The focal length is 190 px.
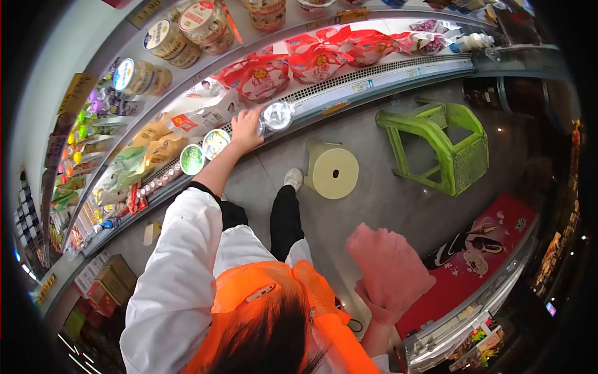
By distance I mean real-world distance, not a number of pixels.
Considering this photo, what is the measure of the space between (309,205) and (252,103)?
752mm

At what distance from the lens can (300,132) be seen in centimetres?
101.3

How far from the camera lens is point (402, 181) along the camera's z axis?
119.1 cm

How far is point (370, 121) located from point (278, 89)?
0.638 meters

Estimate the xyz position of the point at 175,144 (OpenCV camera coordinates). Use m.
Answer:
(-0.458, -0.151, 0.576)

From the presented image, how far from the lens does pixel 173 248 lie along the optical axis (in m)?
0.177

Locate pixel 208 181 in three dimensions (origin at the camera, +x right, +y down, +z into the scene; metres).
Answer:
(-0.172, -0.009, 0.327)

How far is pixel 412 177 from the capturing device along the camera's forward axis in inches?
37.41

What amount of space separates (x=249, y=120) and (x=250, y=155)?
0.589 metres

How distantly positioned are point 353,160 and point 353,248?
594 millimetres

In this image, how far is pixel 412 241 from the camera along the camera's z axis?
4.606 feet

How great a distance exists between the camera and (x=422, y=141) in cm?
109.2

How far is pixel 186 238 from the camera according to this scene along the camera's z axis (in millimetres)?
200

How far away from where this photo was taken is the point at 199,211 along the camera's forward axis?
9.70 inches

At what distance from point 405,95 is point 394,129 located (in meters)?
0.358

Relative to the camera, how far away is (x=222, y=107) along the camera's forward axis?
1.795 ft

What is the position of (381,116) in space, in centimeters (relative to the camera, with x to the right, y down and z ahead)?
(45.8, -40.2, 98.7)
